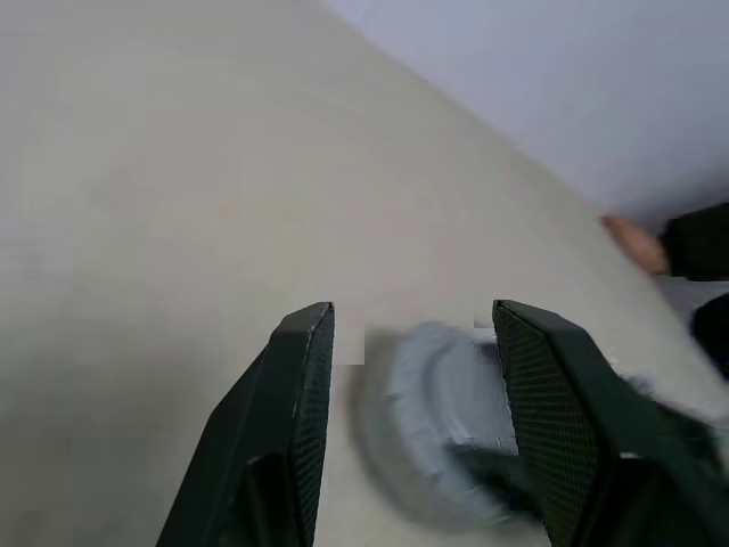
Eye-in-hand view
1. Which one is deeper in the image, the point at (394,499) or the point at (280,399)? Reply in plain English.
Ranking the point at (280,399) and the point at (394,499) by depth, the farther comes out as the point at (394,499).
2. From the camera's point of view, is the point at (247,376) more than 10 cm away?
No
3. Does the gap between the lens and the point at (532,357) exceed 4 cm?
Yes
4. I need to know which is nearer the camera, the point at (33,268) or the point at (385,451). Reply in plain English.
Between the point at (33,268) and the point at (385,451), the one that comes first in depth is the point at (33,268).
